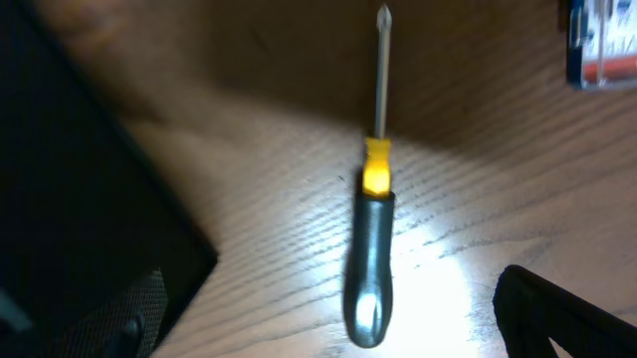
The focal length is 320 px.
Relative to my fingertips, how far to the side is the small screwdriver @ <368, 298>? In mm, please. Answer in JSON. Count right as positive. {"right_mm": 24}
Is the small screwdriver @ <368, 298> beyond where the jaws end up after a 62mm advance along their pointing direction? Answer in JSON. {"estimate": false}
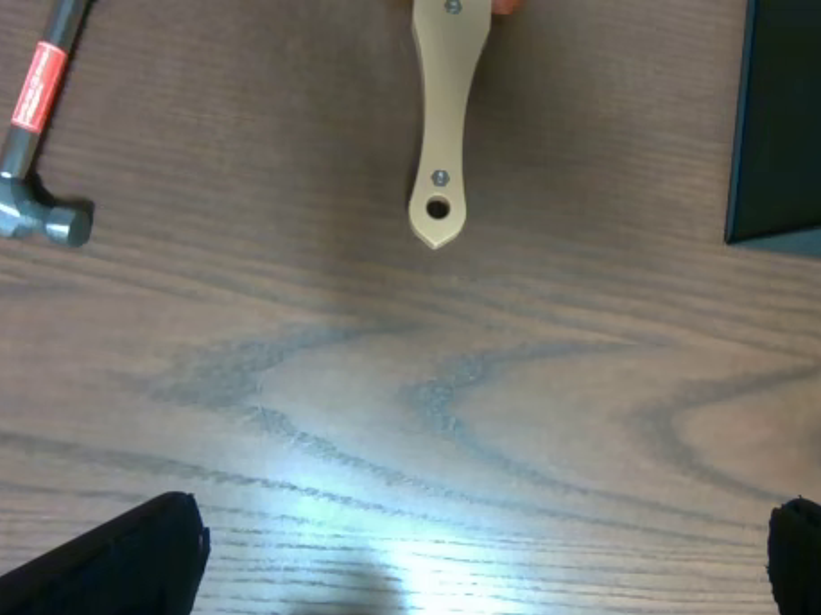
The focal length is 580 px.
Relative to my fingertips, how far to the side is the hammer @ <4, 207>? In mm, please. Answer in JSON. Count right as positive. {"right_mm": -190}
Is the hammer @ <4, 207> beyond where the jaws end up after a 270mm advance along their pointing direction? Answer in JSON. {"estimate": false}
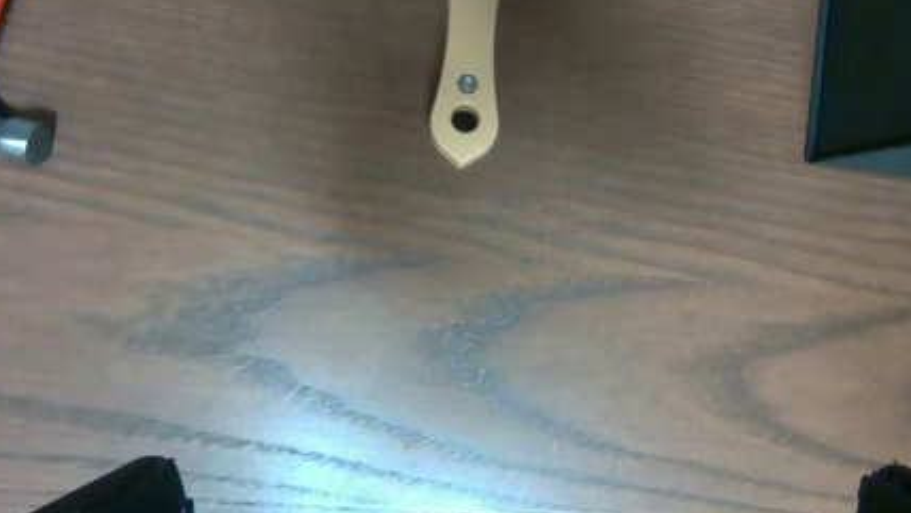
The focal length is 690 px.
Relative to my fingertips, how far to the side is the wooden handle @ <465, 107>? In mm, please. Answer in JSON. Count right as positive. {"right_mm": -21}
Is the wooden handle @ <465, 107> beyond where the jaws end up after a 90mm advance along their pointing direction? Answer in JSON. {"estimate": true}
